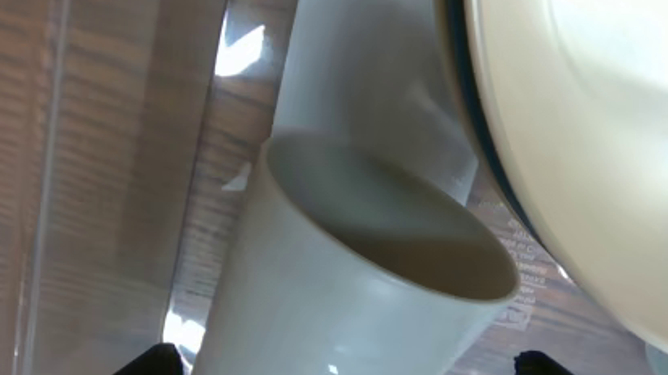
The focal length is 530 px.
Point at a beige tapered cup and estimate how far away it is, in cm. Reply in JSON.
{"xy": [367, 285], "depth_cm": 11.4}
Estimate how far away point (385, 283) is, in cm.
11.3
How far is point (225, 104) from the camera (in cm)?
17.6
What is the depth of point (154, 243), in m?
0.191
